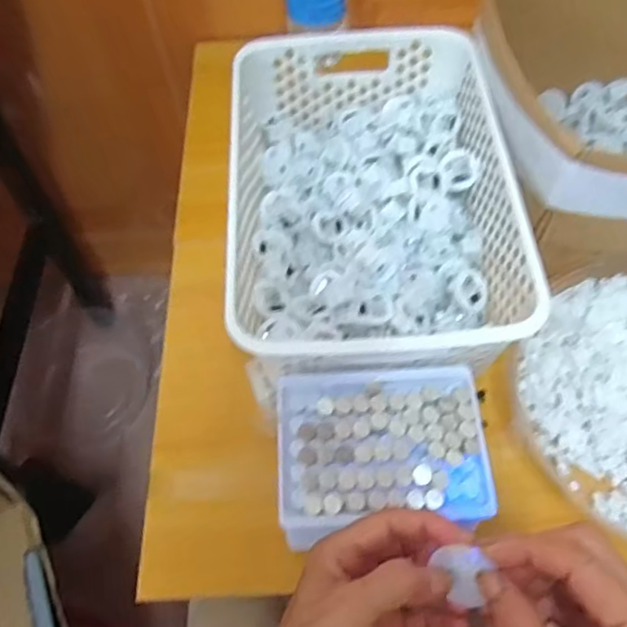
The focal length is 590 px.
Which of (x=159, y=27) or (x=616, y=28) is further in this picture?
(x=159, y=27)

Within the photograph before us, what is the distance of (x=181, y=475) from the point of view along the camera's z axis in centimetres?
46.7

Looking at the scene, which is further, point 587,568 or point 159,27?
point 159,27

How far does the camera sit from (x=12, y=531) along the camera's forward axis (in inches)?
24.24

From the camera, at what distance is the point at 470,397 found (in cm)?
38.8

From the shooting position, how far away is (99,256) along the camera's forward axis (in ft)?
3.594

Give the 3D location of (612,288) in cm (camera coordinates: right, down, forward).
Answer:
(24.8, -2.1, 49.0)

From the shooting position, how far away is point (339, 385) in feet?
1.329

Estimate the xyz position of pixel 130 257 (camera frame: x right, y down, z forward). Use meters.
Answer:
(-0.346, -0.107, 1.120)

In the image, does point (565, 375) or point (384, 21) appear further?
point (384, 21)

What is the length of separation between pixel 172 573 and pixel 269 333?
0.191 m

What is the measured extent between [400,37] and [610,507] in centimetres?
41.4

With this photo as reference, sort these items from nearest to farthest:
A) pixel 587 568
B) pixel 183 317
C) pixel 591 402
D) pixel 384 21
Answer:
pixel 587 568 < pixel 591 402 < pixel 183 317 < pixel 384 21

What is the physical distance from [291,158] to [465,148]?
15.6 cm

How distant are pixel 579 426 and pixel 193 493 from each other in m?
0.299

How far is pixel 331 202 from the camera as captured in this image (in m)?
0.518

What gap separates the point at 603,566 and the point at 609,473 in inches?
7.86

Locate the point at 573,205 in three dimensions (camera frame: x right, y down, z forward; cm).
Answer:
(18.8, -7.8, 42.6)

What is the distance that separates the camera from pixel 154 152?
3.427 feet

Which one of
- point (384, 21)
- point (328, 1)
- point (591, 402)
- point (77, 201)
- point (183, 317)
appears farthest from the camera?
point (77, 201)

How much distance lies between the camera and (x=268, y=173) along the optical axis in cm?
53.2

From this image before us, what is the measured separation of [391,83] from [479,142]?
11.7cm

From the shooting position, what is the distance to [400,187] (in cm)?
49.7
